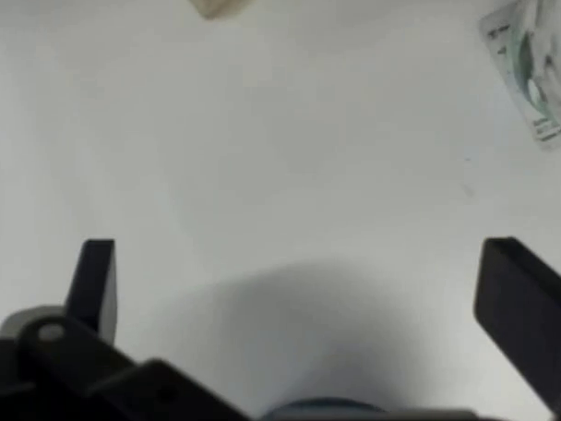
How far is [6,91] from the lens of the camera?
26.4 centimetres

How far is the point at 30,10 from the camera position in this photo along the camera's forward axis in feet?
0.831

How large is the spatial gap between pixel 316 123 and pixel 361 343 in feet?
0.302

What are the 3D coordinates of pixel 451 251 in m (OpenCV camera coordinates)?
(0.063, 0.015, 0.271)

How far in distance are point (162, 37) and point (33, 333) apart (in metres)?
0.171

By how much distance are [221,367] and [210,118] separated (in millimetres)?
108

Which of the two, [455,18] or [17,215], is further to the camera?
[17,215]

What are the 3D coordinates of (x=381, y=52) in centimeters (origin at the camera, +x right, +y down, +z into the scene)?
(3.6, -5.7, 25.0)

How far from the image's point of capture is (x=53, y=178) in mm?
274

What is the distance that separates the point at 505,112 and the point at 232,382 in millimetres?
153

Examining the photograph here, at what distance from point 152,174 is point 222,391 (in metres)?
0.100

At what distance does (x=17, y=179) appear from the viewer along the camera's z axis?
0.275 meters

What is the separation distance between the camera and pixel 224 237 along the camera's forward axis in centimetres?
27.6

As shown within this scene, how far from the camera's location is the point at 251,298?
0.283 meters

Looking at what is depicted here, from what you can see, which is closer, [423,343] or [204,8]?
[204,8]

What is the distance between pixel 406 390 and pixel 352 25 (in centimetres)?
14.7

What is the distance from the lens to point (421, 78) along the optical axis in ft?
0.829

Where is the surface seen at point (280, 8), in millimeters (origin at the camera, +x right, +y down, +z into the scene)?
(0, -74, 248)

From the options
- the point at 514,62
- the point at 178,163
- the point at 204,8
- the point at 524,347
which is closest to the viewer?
the point at 524,347

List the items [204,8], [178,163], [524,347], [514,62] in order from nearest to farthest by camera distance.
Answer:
[524,347] → [204,8] → [514,62] → [178,163]

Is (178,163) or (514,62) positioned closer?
(514,62)

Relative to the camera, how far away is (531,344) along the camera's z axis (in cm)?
14.0

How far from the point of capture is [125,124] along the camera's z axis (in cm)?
26.4
